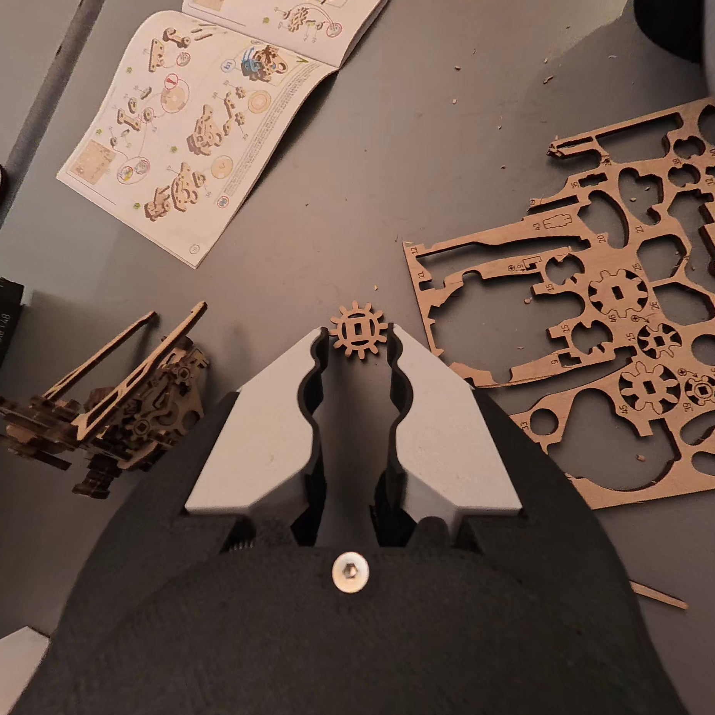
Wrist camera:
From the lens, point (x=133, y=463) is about 127 mm away.
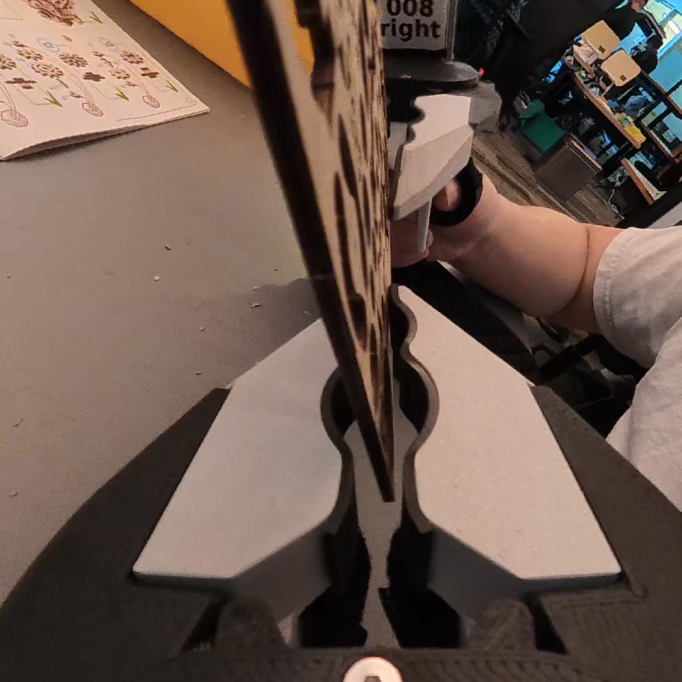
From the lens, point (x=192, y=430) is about 90 mm away.
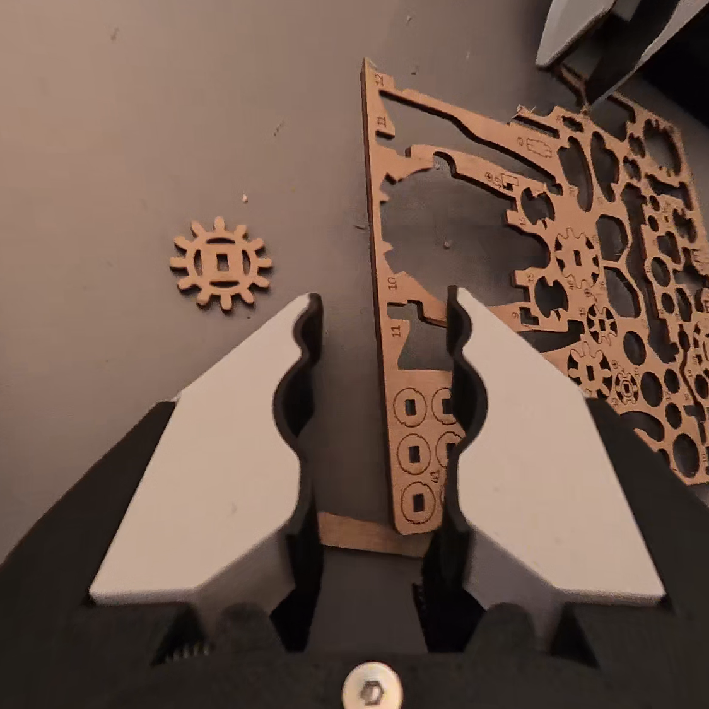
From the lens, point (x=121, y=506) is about 78 mm away.
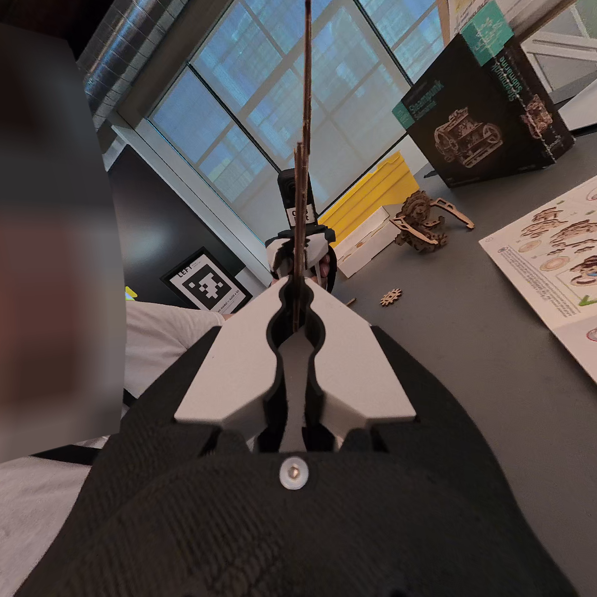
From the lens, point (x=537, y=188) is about 265 mm away.
